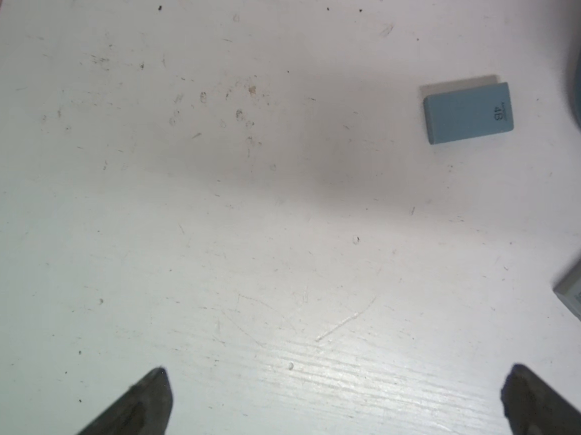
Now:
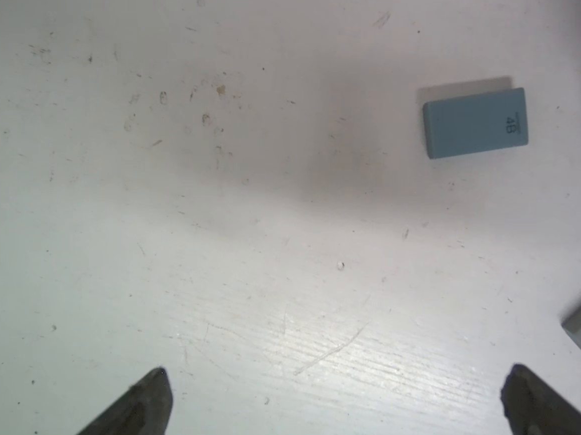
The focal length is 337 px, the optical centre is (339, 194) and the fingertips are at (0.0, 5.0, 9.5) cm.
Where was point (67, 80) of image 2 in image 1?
[122, 83]
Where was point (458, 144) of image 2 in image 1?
[455, 131]
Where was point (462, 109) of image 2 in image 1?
[457, 101]
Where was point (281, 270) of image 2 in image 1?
[303, 245]
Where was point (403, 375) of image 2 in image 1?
[414, 340]
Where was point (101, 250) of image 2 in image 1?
[145, 230]
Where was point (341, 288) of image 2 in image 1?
[357, 260]
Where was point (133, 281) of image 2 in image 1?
[173, 257]
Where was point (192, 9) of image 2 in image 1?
[228, 24]
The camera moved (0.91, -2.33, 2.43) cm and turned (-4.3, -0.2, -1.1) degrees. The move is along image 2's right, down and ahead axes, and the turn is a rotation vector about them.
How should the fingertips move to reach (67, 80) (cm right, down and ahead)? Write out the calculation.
Same point in image 1: (122, 83)
Lens distortion: small
Corrected for the turn = (122, 83) rotated by (4.3, 0.2, 1.1) degrees = (120, 50)
Disparity in x = 120 − 67 = 53 px
Pixels from centre = 120 − 339 = -219 px
Depth = (focal length × move right − pixels from centre × move ahead) / disparity = (337 × 0.91 − (-219) × 2.43) / 53 = (306.67 − (-532.17)) / 53 = 838.84 / 53 = 15.8 cm
Right of the camera ≈ -12.8 cm
Down from the camera ≈ -5.0 cm
Offset = (right, down, depth) − fingertips = (-12.8, -5.0, 15.8) − (0.0, 5.0, 9.5) = (-12.8, -10.0, 6.3) cm
Between the fingers? no
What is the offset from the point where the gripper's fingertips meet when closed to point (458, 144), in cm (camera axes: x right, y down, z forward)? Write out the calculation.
Same point in image 1: (455, 131)
Lens distortion: small
Corrected for the turn = (455, 131) rotated by (4.3, 0.2, 1.1) degrees = (460, 107)
Disparity in y = 107 − 144 = -37 px
Pixels from centre = 107 − 194 = -87 px
Depth = (focal length × move down − pixels from centre × move ahead) / disparity = (337 × (-2.33) − (-87) × 2.43) / (-37) = (-785.21 − (-211.41)) / (-37) = -573.8 / (-37) = 15.5 cm
Right of the camera = (x − centre x) × depth / focal length = (458 − 339) × 15.5 / 337 = 5.5 cm
Down from the camera = (y − centre y) × depth / focal length = (144 − 194) × 15.5 / 337 = -2.3 cm
Offset = (right, down, depth) − fingertips = (5.5, -2.3, 15.5) − (0.0, 5.0, 9.5) = (5.5, -7.3, 6.0) cm
Between the fingers? no
